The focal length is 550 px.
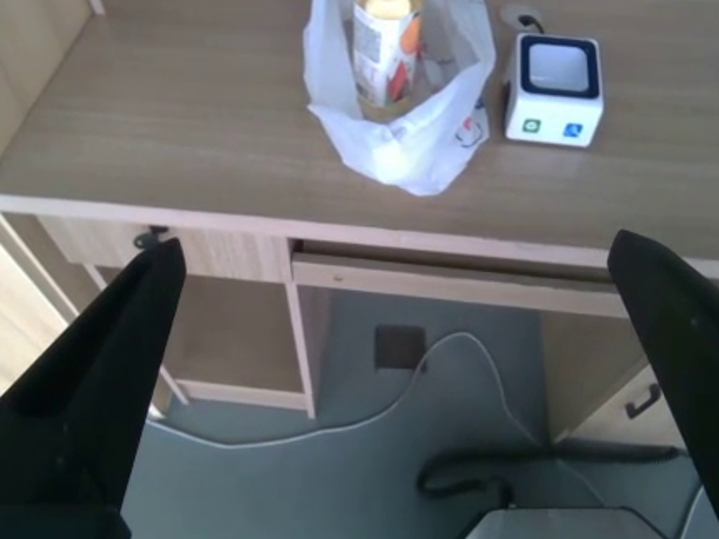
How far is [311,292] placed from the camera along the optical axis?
0.840m

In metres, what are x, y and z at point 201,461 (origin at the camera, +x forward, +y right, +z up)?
(1.064, -0.311, -0.373)

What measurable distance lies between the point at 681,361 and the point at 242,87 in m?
0.617

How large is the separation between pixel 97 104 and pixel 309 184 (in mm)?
272

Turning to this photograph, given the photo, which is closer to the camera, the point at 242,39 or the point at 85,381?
the point at 85,381

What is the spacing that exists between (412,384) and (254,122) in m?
0.715

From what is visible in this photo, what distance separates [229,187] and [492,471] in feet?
2.598

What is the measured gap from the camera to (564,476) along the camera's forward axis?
106.4 cm

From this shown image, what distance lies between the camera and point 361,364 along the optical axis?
3.869ft

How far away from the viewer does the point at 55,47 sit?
0.643 m

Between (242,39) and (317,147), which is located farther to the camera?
(242,39)

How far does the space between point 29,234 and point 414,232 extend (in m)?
0.435

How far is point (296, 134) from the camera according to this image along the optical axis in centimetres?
60.1

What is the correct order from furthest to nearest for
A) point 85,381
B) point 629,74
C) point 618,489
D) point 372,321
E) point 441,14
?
1. point 372,321
2. point 618,489
3. point 629,74
4. point 441,14
5. point 85,381

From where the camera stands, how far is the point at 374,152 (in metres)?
0.463

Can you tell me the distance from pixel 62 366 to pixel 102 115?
0.605 metres

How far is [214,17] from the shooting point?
723 mm

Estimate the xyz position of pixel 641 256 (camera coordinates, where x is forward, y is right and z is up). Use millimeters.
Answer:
(120, 59, 3)

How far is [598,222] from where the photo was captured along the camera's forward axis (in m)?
0.544

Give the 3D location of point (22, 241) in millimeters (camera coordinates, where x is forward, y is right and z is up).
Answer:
(611, -382, 32)

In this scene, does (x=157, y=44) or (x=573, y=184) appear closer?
(x=573, y=184)

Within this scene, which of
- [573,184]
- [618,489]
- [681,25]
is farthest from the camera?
[618,489]

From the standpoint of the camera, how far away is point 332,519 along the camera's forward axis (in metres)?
1.011
